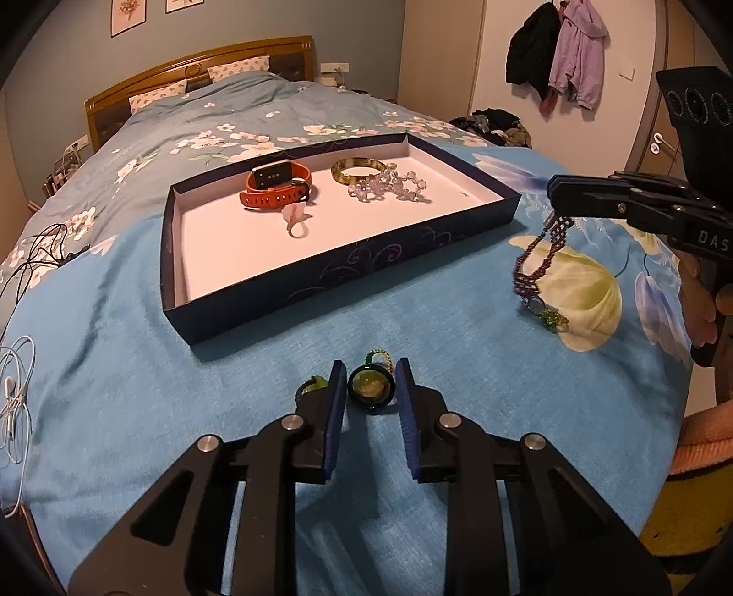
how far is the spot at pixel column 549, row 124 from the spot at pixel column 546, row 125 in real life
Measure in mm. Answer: 23 millimetres.
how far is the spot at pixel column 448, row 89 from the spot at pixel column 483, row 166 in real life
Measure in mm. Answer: 1981 millimetres.
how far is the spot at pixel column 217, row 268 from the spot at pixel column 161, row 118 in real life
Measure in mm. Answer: 1555 millimetres.
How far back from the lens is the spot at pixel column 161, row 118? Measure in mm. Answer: 955 millimetres.
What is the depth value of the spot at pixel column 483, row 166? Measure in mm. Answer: 351 millimetres.
